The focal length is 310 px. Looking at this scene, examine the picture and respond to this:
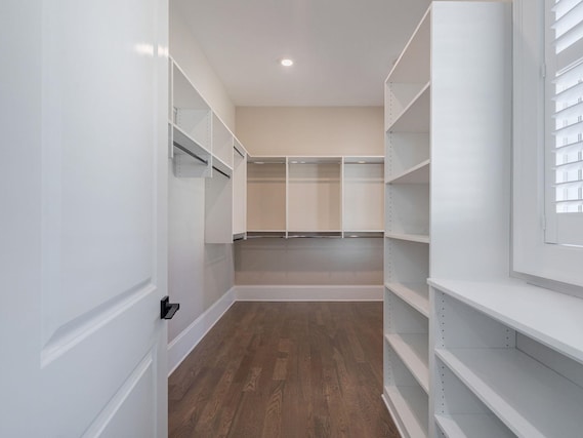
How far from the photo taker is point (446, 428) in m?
1.12

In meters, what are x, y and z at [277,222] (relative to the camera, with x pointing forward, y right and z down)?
(4.35, -0.19, 0.04)

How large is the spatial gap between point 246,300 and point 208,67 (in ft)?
9.57

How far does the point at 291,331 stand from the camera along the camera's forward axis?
3155 mm

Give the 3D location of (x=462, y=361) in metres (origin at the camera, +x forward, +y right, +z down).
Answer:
(1.11, 0.63, 0.53)

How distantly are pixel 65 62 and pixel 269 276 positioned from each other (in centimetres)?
400

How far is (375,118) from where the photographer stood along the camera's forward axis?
14.1 ft

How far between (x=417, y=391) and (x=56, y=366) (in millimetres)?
1923

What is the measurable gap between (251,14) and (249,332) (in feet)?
9.35

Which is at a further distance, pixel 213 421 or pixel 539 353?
pixel 213 421

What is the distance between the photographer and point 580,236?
96 centimetres

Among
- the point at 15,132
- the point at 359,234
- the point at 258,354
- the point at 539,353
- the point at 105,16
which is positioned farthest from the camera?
the point at 359,234

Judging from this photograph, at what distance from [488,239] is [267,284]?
134 inches

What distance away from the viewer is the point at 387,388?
1.91 metres

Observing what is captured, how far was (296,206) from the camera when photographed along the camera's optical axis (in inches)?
170

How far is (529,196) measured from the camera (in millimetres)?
1168

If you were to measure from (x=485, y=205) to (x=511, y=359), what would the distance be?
1.99ft

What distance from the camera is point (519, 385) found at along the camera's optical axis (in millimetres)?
955

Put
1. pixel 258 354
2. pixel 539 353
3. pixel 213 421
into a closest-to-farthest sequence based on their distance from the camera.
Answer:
1. pixel 539 353
2. pixel 213 421
3. pixel 258 354

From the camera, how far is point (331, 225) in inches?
169

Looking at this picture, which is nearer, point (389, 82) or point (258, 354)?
point (389, 82)

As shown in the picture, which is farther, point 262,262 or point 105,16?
point 262,262

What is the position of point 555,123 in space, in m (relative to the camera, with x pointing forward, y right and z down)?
(1.06, 0.94, -0.34)
